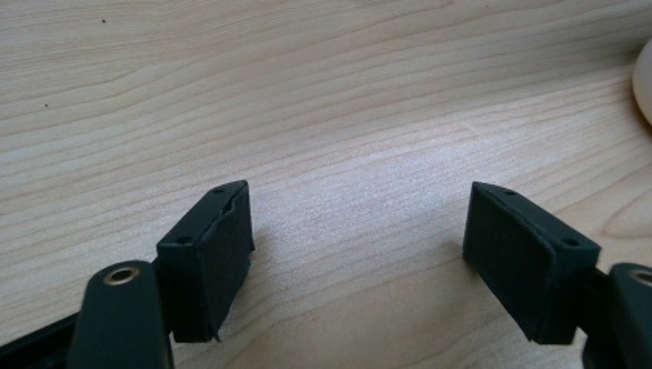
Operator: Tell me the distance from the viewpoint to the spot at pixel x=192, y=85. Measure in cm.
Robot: The spot at pixel x=192, y=85 sits about 14.2 cm away.
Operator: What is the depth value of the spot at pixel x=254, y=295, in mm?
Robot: 99 mm, roughly.
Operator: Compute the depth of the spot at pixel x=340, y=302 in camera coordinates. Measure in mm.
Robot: 98 mm from the camera.
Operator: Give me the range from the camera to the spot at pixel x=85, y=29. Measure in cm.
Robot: Depth: 16.0 cm.
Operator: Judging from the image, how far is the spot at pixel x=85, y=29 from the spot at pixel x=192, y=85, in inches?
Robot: About 2.8 in, straight-line.
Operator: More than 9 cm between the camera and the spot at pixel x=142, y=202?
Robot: Yep
